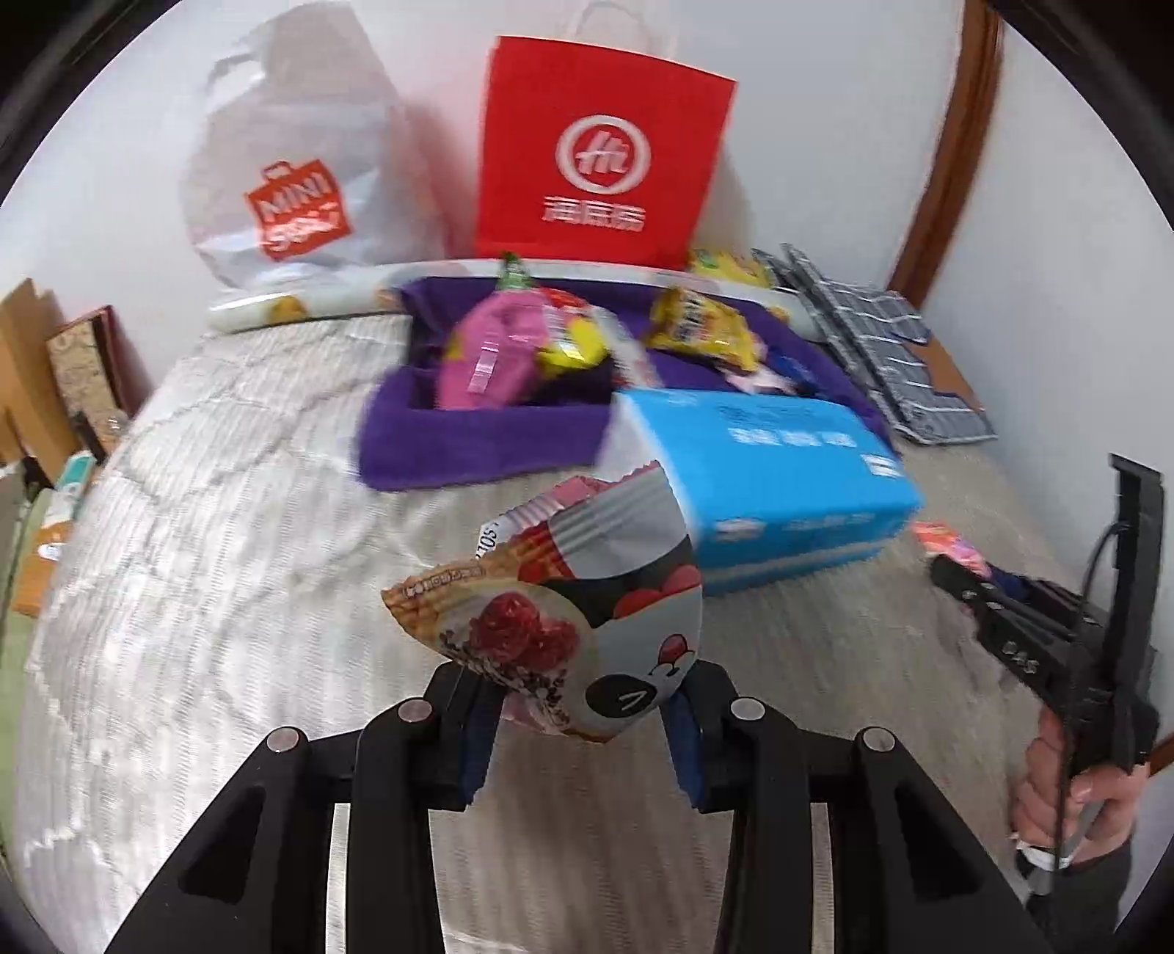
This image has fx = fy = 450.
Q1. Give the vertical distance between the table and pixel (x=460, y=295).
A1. 2.6 centimeters.

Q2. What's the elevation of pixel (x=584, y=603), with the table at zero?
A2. 9.9 centimeters.

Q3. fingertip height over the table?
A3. 4.6 centimeters.

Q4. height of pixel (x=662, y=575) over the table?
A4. 9.9 centimeters.

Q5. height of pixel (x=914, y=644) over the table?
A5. 0.0 centimeters.

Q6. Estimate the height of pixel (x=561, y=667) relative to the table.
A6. 8.9 centimeters.

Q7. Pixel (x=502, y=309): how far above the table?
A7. 6.5 centimeters.

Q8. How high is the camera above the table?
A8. 16.4 centimeters.

